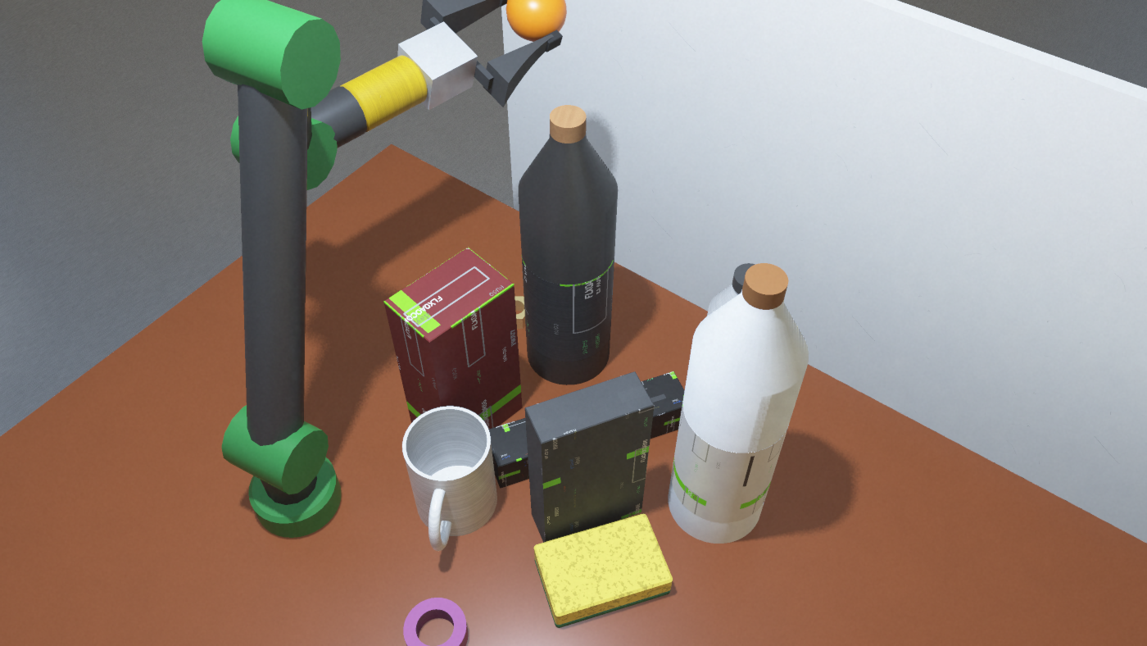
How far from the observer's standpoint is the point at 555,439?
0.74 meters

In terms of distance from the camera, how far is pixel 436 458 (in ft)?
2.95

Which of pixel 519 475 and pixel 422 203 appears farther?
pixel 422 203

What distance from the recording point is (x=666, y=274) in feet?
4.80

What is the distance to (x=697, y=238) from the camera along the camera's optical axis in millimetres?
1366

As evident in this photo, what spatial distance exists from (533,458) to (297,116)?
32.8cm

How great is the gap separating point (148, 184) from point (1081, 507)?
6.339 feet

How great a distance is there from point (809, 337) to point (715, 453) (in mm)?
636

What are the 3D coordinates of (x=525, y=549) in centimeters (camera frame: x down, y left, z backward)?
(20.7, 4.4, -86.8)

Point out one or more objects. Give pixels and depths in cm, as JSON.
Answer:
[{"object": "sponge", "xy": [602, 570], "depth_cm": 82.6}, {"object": "box", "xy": [588, 456], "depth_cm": 77.7}]

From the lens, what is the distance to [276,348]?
29.26 inches

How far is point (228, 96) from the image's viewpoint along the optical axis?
234.8 centimetres

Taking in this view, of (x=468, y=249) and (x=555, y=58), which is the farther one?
(x=555, y=58)

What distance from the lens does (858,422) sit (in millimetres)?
958

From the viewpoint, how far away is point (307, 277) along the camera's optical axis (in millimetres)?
1083

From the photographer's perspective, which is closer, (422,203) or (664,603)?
(664,603)

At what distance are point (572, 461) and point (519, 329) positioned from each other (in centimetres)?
28.9

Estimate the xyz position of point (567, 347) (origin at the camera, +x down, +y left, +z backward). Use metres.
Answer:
(0.024, 0.006, -0.938)
